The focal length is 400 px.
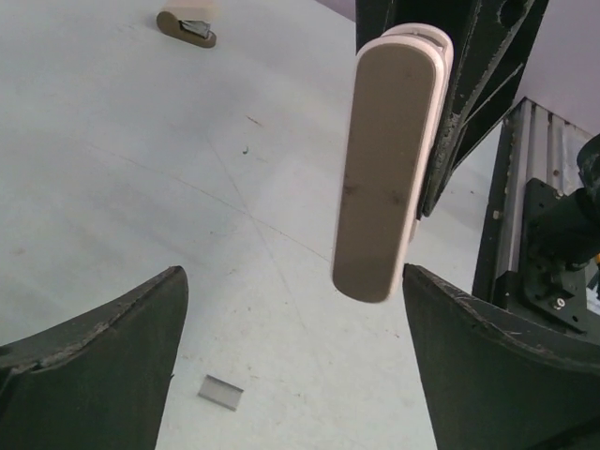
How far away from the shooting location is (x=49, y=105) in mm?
350

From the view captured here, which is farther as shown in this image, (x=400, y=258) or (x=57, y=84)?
(x=57, y=84)

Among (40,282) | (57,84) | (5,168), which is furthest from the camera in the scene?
(57,84)

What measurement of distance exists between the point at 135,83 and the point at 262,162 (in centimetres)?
15.1

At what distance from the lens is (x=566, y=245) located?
400 millimetres

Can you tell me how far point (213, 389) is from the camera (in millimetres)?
257

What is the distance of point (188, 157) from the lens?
1.190 ft

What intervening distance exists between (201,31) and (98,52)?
11.5 cm

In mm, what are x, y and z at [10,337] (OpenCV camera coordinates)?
(-174, 68, 239)

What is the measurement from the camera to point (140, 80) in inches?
15.85

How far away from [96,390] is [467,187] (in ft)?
1.493

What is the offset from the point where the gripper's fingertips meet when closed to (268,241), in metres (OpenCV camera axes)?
(-0.024, -0.005, 0.187)

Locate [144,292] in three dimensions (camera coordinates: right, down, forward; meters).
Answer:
(-0.043, 0.019, 0.112)

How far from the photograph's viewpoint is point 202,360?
0.869ft

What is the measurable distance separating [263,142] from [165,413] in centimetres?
26.0

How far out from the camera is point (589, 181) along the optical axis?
37.0 centimetres

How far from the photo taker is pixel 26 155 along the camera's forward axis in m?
0.314

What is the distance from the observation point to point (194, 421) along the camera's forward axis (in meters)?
0.243

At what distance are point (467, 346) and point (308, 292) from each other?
0.230 m

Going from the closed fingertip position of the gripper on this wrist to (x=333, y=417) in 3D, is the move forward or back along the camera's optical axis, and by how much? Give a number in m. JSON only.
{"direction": "forward", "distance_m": 0.120}

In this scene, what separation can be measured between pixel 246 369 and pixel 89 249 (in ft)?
0.458

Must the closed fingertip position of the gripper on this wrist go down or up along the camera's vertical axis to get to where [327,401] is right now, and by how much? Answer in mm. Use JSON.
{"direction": "down", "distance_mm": 102}

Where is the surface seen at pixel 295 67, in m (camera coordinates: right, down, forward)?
(-0.005, -0.194, 0.499)

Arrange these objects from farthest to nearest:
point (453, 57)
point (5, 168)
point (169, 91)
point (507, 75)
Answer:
point (169, 91) → point (5, 168) → point (507, 75) → point (453, 57)

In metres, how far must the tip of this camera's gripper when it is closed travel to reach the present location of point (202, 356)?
0.150

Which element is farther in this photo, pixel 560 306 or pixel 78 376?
pixel 560 306

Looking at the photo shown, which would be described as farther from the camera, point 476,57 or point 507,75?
point 507,75
